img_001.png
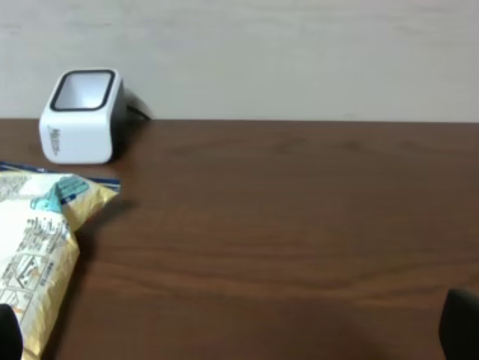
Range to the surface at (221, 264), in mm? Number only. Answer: 353
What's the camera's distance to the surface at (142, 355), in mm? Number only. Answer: 276
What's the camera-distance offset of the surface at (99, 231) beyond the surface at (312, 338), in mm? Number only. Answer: 108
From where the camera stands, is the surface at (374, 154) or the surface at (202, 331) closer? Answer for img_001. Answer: surface at (202, 331)
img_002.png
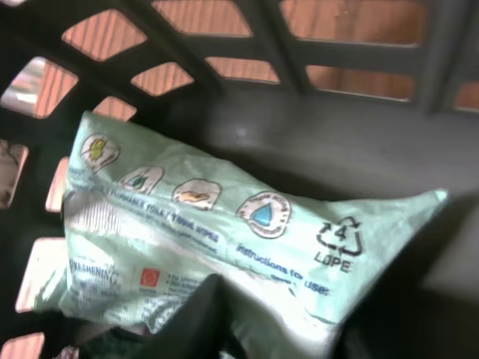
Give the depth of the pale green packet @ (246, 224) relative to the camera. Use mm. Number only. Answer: 80
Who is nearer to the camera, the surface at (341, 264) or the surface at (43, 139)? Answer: surface at (341, 264)
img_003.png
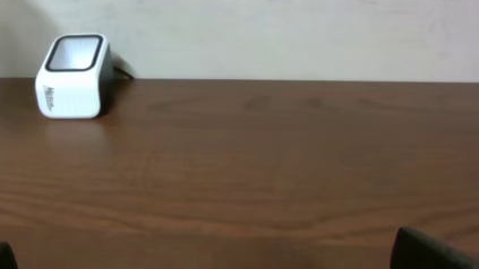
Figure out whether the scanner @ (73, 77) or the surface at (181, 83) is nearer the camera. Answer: scanner @ (73, 77)
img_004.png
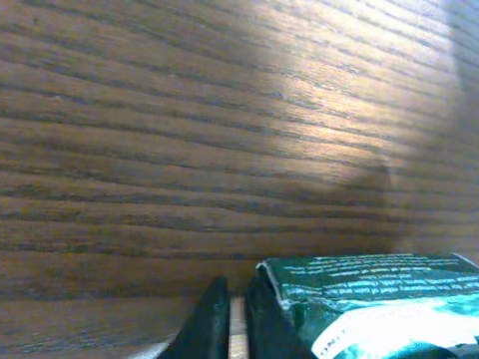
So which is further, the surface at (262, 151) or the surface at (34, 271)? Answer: surface at (262, 151)
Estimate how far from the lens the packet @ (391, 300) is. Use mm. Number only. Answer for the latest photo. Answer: 80
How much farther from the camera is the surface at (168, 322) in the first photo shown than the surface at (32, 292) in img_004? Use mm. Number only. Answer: 227
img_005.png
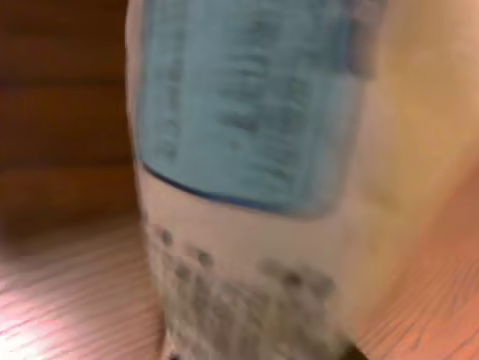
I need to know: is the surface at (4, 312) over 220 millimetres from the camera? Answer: No.
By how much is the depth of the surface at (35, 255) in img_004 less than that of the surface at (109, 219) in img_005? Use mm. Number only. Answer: 56
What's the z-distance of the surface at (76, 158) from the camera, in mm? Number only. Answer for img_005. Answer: 120
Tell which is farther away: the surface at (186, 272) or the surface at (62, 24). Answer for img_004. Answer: surface at (186, 272)
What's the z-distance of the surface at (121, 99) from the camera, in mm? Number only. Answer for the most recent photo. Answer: 127
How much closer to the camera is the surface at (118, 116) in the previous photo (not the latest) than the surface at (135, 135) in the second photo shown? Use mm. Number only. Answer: 22
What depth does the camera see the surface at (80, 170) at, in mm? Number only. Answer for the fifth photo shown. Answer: 121
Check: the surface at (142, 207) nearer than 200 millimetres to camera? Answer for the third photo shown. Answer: No.
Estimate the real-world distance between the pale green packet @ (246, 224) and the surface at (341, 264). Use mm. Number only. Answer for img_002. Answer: 24
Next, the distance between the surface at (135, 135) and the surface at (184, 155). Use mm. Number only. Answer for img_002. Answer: 16
